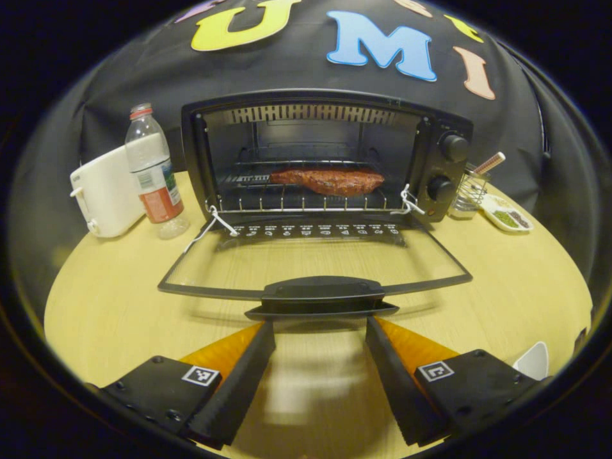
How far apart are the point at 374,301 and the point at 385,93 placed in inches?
23.68

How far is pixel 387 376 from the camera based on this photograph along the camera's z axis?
7.4cm

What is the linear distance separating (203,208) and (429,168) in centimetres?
30.4

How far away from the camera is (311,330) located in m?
0.16

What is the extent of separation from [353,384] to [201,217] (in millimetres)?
351

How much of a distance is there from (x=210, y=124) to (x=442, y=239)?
365 millimetres

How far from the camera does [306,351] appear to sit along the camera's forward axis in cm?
14.3

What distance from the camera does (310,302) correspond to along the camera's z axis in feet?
0.42

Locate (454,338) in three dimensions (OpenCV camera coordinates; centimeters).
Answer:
(14.5, 12.1, 13.2)

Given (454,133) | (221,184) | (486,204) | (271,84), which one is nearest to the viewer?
(454,133)

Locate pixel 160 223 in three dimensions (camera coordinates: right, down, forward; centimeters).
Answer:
(-22.6, -1.3, 25.9)

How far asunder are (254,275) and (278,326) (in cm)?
7.5

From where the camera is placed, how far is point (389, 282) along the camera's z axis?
202mm

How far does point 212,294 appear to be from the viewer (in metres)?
0.13

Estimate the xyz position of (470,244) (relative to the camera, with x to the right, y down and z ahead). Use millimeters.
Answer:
(261, 25, 249)

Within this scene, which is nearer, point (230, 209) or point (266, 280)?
point (266, 280)

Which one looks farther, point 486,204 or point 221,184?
point 486,204

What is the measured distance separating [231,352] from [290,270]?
0.14 metres

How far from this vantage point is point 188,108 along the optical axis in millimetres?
161

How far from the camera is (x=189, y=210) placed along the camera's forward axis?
1.157 feet

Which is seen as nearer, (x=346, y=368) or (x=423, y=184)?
(x=346, y=368)

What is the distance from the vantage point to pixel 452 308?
0.538 ft

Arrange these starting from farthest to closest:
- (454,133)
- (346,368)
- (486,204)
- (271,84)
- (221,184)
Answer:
1. (271,84)
2. (486,204)
3. (221,184)
4. (454,133)
5. (346,368)
